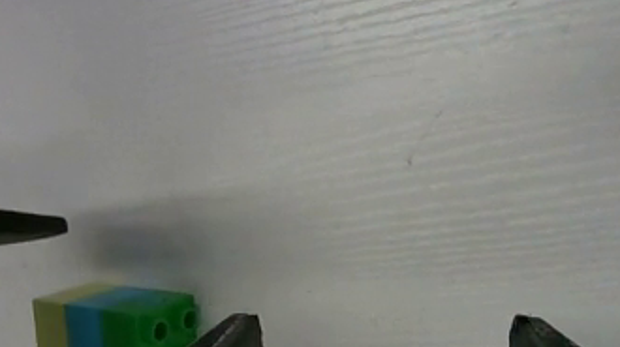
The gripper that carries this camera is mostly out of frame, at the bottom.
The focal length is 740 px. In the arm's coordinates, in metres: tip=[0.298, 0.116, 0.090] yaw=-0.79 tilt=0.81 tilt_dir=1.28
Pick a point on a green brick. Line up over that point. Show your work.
Green brick: pixel (149, 329)
Spot straight below the gripper: (521, 251)
Error right in the image ≈ -0.133 m
Error up in the image ≈ -0.035 m
Image right, in the arm's axes = (cos(yaw), sin(yaw)) = (cos(-0.79), sin(-0.79)) = (0.704, -0.710)
Image up, in the arm's axes = (-sin(yaw), cos(yaw)) = (0.710, 0.704)
Move = error right × image right + error up × image up = -0.133 × (0.704, -0.710) + (-0.035) × (0.710, 0.704) = (-0.118, 0.070) m
Target = tip + move = (0.298, 0.116) + (-0.118, 0.070) = (0.180, 0.186) m
Distance to move = √((-0.118)² + 0.070²) = 0.137 m
Lined up before moving (within 0.02 m)? 0.137 ≥ 0.02, so no
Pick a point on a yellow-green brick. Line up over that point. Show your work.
Yellow-green brick: pixel (47, 306)
Spot straight below the gripper: (521, 251)
Error right in the image ≈ -0.182 m
Error up in the image ≈ -0.031 m
Image right, in the arm's axes = (cos(yaw), sin(yaw)) = (cos(-0.79), sin(-0.79)) = (0.704, -0.710)
Image up, in the arm's axes = (-sin(yaw), cos(yaw)) = (0.710, 0.704)
Move = error right × image right + error up × image up = -0.182 × (0.704, -0.710) + (-0.031) × (0.710, 0.704) = (-0.150, 0.107) m
Target = tip + move = (0.298, 0.116) + (-0.150, 0.107) = (0.148, 0.223) m
Distance to move = √((-0.150)² + 0.107²) = 0.184 m
Lined up before moving (within 0.02 m)? 0.184 ≥ 0.02, so no
